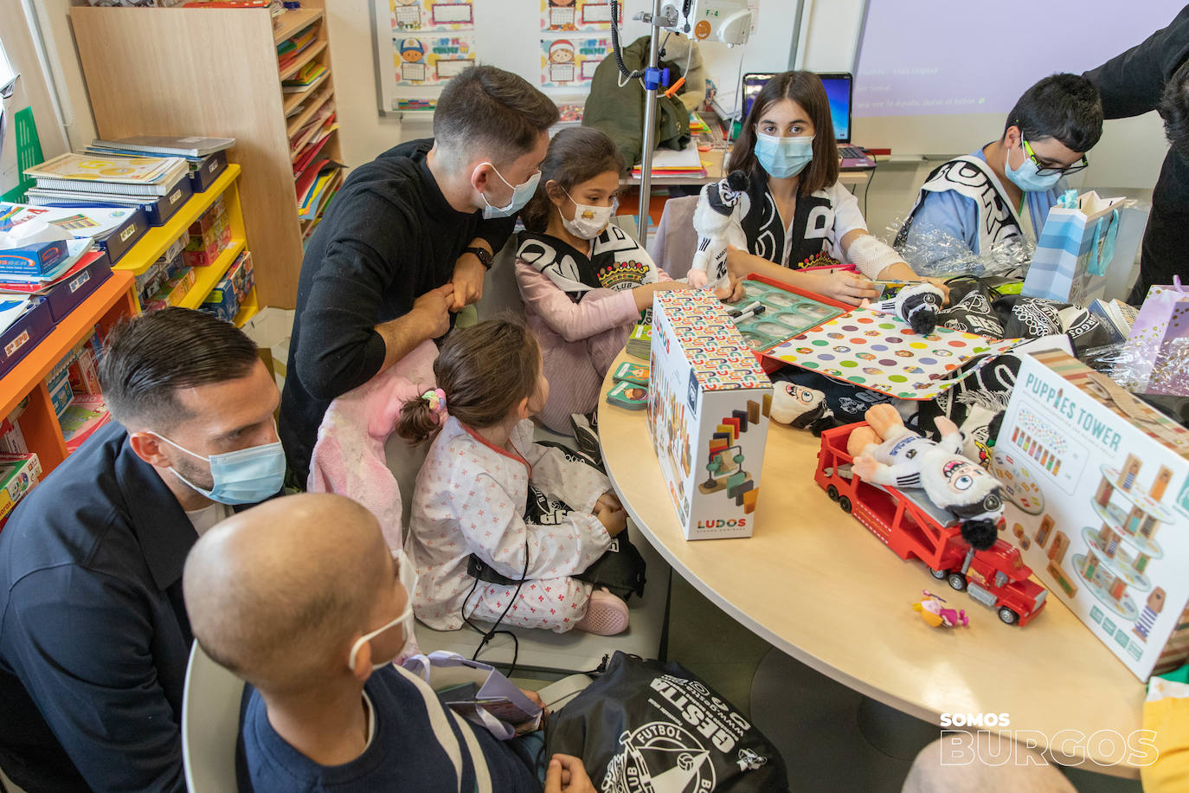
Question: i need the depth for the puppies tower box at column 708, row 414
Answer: Depth: 1.152 m.

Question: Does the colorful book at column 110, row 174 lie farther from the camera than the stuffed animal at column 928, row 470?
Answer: Yes.

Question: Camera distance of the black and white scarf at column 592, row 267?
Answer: Depth: 1.978 m.

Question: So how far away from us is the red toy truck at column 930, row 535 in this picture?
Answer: The camera is 1.196 m from the red toy truck at column 930, row 535.

